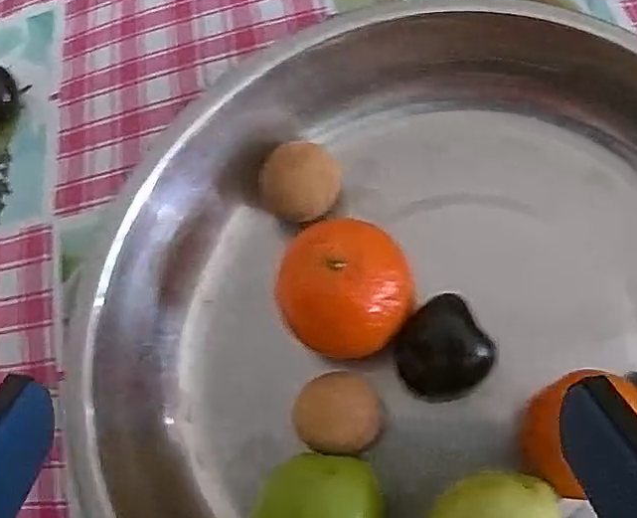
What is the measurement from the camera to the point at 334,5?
9.44 inches

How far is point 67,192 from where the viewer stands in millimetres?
232

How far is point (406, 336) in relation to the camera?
0.565ft

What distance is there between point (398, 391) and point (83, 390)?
96 mm

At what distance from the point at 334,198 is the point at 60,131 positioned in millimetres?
129

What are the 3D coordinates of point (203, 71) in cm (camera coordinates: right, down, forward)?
(-4.7, -7.7, 23.9)

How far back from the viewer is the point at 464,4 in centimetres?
19.1

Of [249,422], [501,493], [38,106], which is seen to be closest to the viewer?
[501,493]

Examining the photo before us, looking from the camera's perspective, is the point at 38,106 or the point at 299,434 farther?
the point at 38,106

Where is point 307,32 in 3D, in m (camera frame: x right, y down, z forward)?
(-0.003, -0.076, 0.196)

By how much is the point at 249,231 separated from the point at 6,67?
164mm

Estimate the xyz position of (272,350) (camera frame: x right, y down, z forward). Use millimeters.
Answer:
(-15, 30, 198)

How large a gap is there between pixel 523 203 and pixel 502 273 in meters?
0.03

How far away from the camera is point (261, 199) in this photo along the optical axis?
209mm

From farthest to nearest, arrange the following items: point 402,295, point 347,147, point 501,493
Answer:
1. point 347,147
2. point 402,295
3. point 501,493

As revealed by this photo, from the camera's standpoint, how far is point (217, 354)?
0.20 metres

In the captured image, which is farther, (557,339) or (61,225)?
(61,225)

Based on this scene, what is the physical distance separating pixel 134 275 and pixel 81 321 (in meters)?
0.02

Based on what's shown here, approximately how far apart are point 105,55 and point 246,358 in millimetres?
153

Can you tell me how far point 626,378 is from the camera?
6.90 inches

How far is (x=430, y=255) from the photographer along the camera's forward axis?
0.20m

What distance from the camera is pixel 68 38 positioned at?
0.853 feet

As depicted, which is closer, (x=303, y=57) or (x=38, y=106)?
(x=303, y=57)
